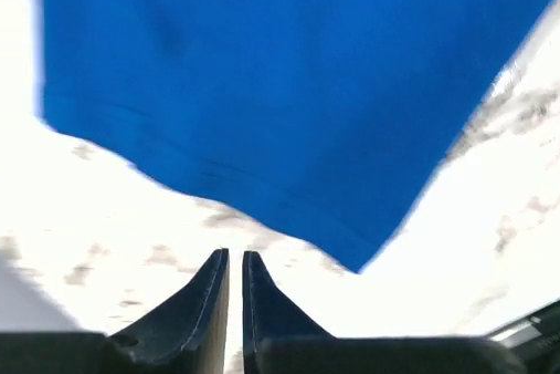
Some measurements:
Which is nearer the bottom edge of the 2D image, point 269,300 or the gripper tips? point 269,300
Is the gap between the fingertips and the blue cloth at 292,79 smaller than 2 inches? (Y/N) N
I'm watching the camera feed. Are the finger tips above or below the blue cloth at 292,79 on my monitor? below
